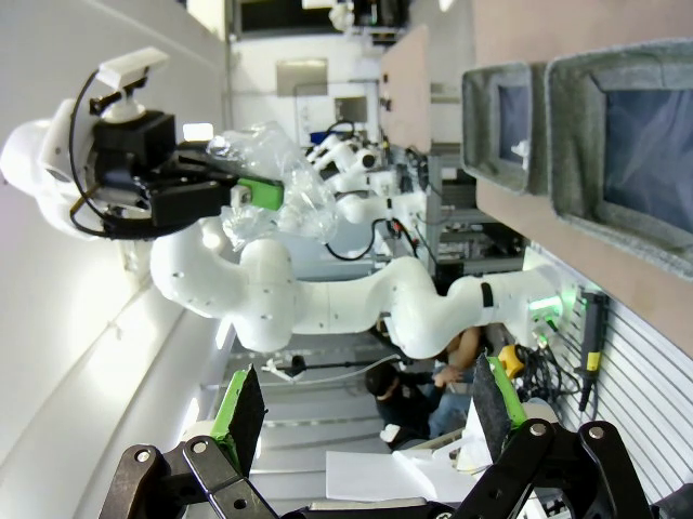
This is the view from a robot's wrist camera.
Q: The spot at pixel (422, 252): less than 3 meters from camera? Answer yes or no.
A: yes
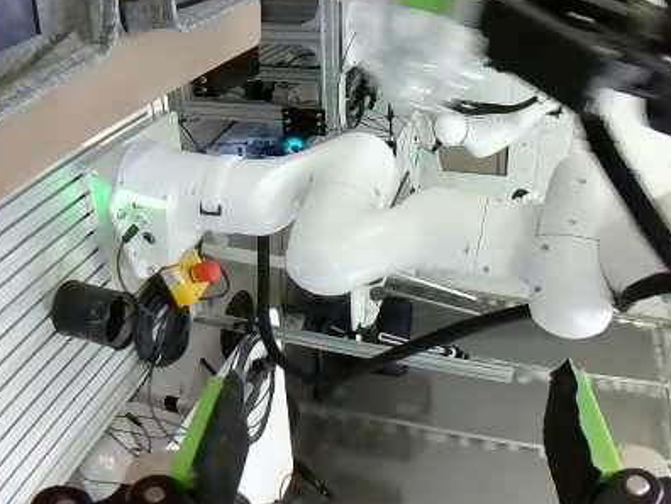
Q: The spot at pixel (338, 21): less than 4 meters from camera? Answer yes or no.
A: yes
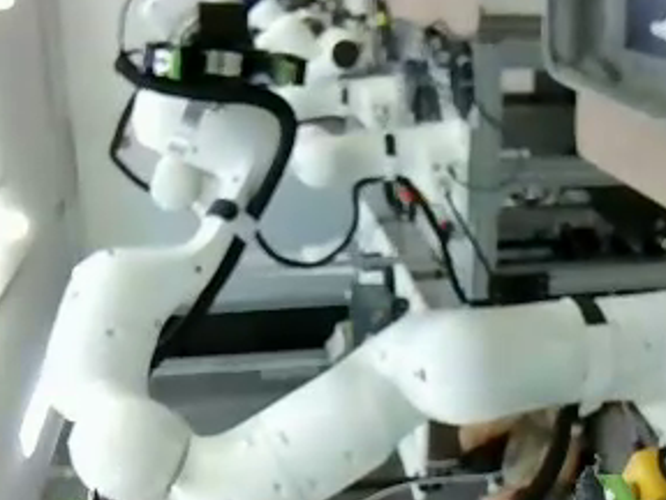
Q: The spot at pixel (533, 114): less than 1 meter from camera? Answer yes or no.
A: no
